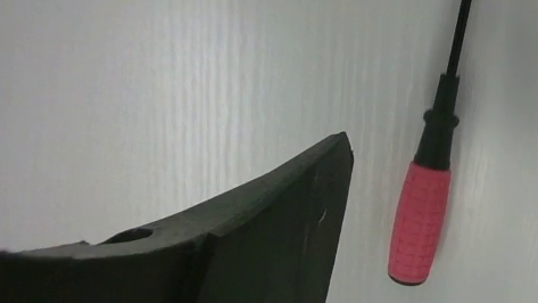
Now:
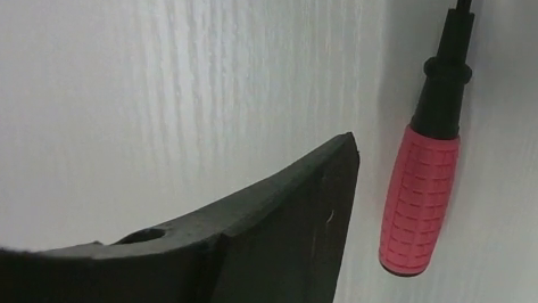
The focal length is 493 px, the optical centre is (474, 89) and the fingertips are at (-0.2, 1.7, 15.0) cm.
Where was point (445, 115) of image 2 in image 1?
[439, 151]
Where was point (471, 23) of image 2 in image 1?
[457, 84]
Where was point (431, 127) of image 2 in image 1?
[428, 160]
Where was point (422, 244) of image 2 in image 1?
[423, 255]
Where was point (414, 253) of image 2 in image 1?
[417, 264]
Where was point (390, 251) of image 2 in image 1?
[397, 262]
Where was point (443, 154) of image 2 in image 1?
[438, 181]
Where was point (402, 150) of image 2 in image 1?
[406, 182]
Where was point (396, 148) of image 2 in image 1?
[402, 182]
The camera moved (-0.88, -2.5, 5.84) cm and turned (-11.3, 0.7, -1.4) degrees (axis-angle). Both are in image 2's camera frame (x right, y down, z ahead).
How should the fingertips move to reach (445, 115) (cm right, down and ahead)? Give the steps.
In image 1: (439, 151)
Lens distortion: small
Corrected for the turn = (439, 151) rotated by (11.3, -0.7, 1.4) degrees = (433, 52)
Shift in y = 52 - 115 = -63 px
Pixels from centre = 52 - 89 = -37 px
Depth = (focal length * move down - pixels from centre * move ahead) / shift = (493 * (-2.5) - (-37) * 5.84) / (-63) = (-1232.5 - (-216.08)) / (-63) = -1016.42 / (-63) = 16.1 cm
Right of the camera = (x - centre x) * depth / focal length = (445 - 474) * 16.1 / 493 = -0.9 cm
Down from the camera = (y - centre y) * depth / focal length = (115 - 89) * 16.1 / 493 = 0.8 cm
Offset = (right, down, depth) - fingertips = (-0.9, 0.8, 16.1) - (-0.2, 1.7, 15.0) = (-0.7, -0.9, 1.1) cm
Between the fingers? maybe
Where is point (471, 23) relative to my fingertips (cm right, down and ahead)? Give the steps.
In image 1: (457, 84)
Lens distortion: small
Corrected for the turn = (457, 84) rotated by (11.3, -0.7, 1.4) degrees = (452, -15)
Shift in y = -15 - 23 = -38 px
Pixels from centre = -15 - 89 = -104 px
Depth = (focal length * move down - pixels from centre * move ahead) / shift = (493 * (-2.5) - (-104) * 5.84) / (-38) = (-1232.5 - (-607.36)) / (-38) = -625.14 / (-38) = 16.5 cm
Right of the camera = (x - centre x) * depth / focal length = (471 - 474) * 16.5 / 493 = -0.1 cm
Down from the camera = (y - centre y) * depth / focal length = (23 - 89) * 16.5 / 493 = -2.2 cm
Offset = (right, down, depth) - fingertips = (-0.1, -2.2, 16.5) - (-0.2, 1.7, 15.0) = (0.1, -3.9, 1.5) cm
Between the fingers? no
